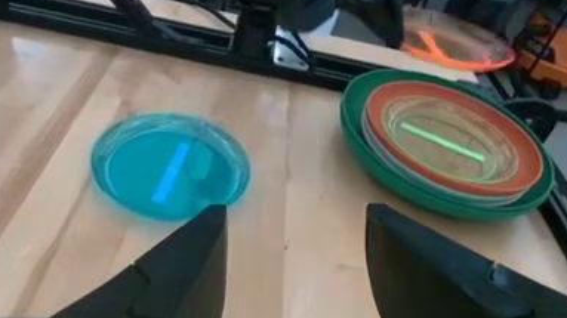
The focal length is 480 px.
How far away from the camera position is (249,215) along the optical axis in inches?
17.88

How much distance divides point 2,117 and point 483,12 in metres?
2.829

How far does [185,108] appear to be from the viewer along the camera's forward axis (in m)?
0.560

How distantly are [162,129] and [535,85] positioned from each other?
2.873m

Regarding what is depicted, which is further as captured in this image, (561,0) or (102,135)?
(561,0)

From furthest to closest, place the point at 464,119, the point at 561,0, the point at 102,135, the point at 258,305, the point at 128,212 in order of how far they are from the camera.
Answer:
the point at 561,0 → the point at 464,119 → the point at 102,135 → the point at 128,212 → the point at 258,305

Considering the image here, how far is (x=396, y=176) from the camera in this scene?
0.496m

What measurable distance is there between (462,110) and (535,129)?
171 millimetres

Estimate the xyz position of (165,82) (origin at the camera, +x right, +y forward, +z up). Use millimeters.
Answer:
(-151, 595, 98)

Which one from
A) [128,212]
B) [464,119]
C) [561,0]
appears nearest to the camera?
[128,212]

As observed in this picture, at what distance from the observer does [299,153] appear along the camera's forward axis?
54.6cm

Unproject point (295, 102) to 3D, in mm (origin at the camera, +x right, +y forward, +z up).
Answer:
(14, 628, 74)

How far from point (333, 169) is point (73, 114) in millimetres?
294

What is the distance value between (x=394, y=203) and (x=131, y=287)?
1.556 feet

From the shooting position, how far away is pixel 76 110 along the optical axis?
0.513 m

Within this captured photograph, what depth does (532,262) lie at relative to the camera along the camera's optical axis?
1.623ft

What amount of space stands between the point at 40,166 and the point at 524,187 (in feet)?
1.567

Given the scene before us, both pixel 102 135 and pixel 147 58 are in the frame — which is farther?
pixel 147 58

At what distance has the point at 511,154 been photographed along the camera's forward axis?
556mm

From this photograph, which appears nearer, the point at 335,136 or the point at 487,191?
the point at 487,191

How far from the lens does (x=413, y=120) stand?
0.571 m

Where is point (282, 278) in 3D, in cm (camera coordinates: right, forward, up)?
(-0.2, 40.6, -10.1)

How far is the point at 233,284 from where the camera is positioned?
1.280 feet
